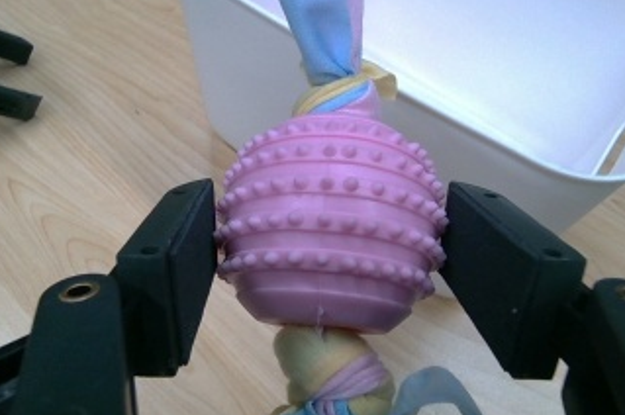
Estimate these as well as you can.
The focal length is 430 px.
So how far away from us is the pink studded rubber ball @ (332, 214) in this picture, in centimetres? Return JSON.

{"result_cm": 8.0}

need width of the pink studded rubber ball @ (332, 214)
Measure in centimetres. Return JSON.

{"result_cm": 5.0}

